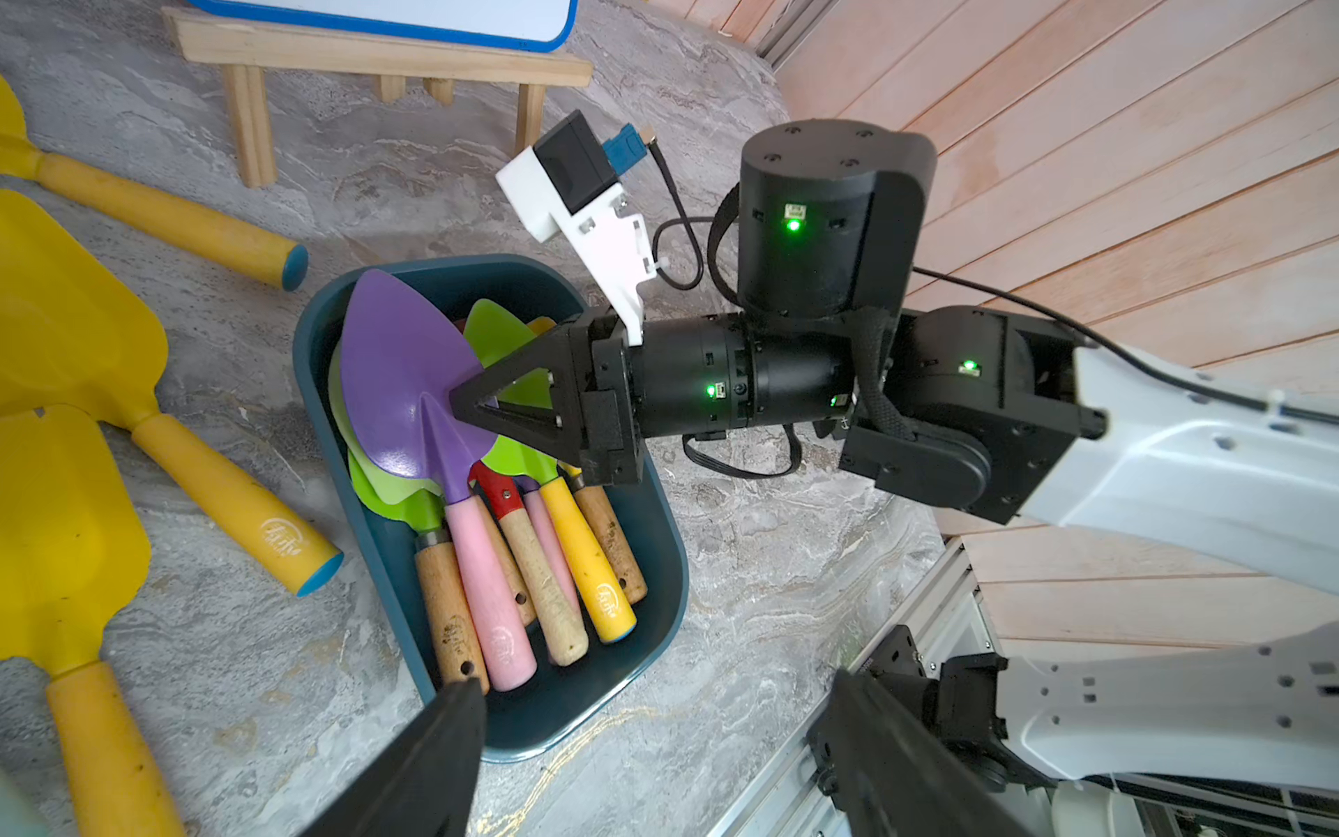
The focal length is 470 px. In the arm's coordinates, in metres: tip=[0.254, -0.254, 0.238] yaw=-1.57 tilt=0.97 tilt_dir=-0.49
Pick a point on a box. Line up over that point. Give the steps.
Box: pixel (651, 616)
Going straight down, the gripper lands at: (444, 642)
Error right in the picture ≈ 0.120 m
Error up in the picture ≈ 0.011 m
Picture right, in the arm's axes = (cos(yaw), sin(yaw)) = (cos(-1.57), sin(-1.57)) = (0.001, -1.000)
Picture up, in the arm's axes = (-sin(yaw), cos(yaw)) = (1.000, 0.001)
Move = error right · picture right + error up · picture up = 0.120 · (0.001, -1.000) + 0.011 · (1.000, 0.001) = (0.011, -0.120) m
Goal = tip + move = (0.254, -0.254) + (0.011, -0.120) = (0.265, -0.374) m
Distance to move = √(0.011² + (-0.120)²) = 0.121 m
Already lined up (within 0.02 m)? 0.121 ≥ 0.02, so no
